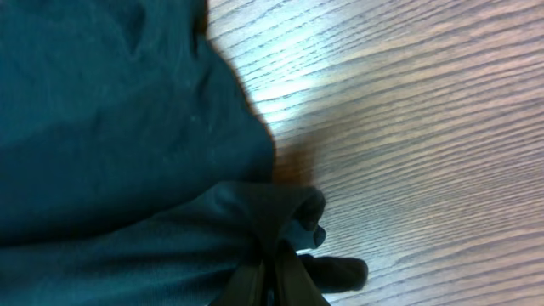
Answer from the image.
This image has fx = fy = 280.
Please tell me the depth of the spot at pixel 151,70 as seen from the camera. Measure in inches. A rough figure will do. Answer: about 8 in
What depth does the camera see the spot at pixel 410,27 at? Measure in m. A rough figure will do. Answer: about 0.19 m
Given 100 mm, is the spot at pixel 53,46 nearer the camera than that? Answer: no
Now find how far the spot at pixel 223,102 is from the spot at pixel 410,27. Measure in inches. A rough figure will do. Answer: about 6 in
